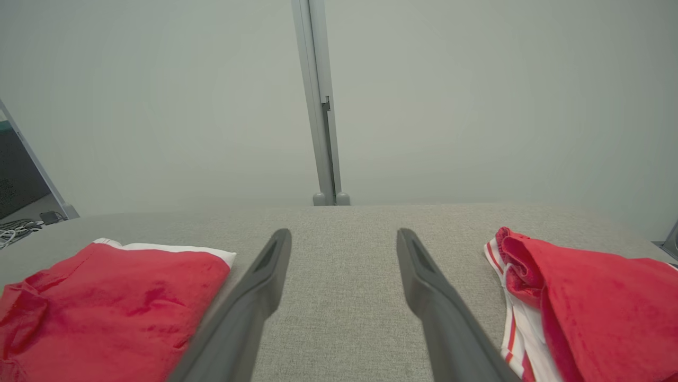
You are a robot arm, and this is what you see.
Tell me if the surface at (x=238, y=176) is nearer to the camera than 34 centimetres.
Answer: No.
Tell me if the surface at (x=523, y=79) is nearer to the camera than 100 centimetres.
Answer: Yes.
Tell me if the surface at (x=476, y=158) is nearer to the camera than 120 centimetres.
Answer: Yes.
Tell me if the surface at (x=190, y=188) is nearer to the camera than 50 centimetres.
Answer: No.
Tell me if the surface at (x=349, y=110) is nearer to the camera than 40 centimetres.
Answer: No.
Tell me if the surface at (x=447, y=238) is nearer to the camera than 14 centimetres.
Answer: No.
